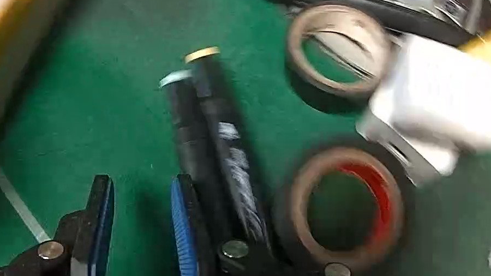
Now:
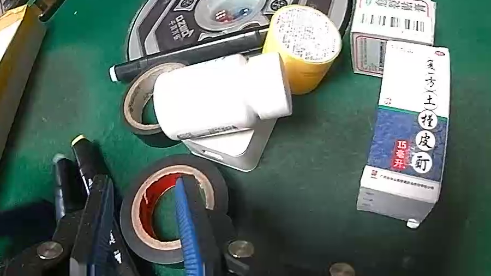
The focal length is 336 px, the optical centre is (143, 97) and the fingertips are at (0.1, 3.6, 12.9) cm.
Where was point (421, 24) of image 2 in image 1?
out of view
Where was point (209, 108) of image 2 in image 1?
[464, 113]
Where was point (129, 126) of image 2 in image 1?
[295, 68]
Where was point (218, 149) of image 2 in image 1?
[424, 155]
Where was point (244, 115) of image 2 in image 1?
[479, 138]
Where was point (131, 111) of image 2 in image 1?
[300, 48]
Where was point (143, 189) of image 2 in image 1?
[315, 168]
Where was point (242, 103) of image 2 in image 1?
[486, 125]
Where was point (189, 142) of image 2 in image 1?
[395, 133]
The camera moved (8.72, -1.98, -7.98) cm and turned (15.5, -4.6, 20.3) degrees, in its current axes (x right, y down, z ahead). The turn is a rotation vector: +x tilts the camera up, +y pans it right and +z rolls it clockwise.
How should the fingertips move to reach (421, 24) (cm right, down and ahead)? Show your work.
Same point in image 1: out of view, so can't triangulate
Depth by eye: about 12.1 cm
Right of the camera: about 13.8 cm
Down from the camera: about -3.6 cm
Offset = (right, down, depth) - fingertips = (13.8, -3.6, 12.1) - (0.1, 3.6, 12.9) = (13.7, -7.2, -0.8) cm
Would the fingertips close on that exact spot? no
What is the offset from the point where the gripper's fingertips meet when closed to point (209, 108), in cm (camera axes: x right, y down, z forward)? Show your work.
Same point in image 1: (464, 113)
Lens distortion: too large to triangulate
Depth by eye: about 14.8 cm
Right of the camera = (x - centre x) * depth / focal length = (209 - 143) * 14.8 / 336 = 2.9 cm
Down from the camera = (y - centre y) * depth / focal length = (108 - 97) * 14.8 / 336 = 0.5 cm
Offset = (right, down, depth) - fingertips = (2.9, 0.5, 14.8) - (0.1, 3.6, 12.9) = (2.8, -3.1, 1.9) cm
Would the fingertips close on that exact spot? no
